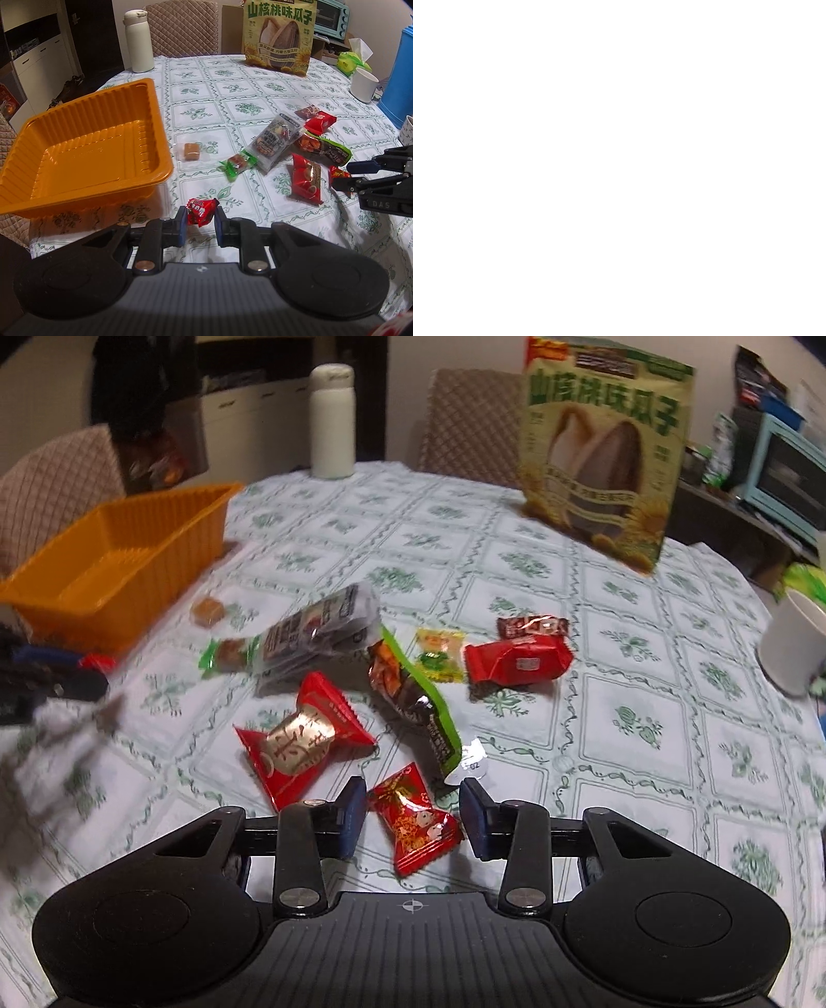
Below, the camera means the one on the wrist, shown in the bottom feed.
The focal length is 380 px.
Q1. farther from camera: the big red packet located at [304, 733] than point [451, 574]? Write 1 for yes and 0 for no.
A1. 0

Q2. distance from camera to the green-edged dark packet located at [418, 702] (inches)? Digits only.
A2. 7

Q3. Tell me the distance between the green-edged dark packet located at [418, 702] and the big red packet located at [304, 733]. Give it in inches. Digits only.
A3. 2

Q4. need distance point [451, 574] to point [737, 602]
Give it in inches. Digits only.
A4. 16

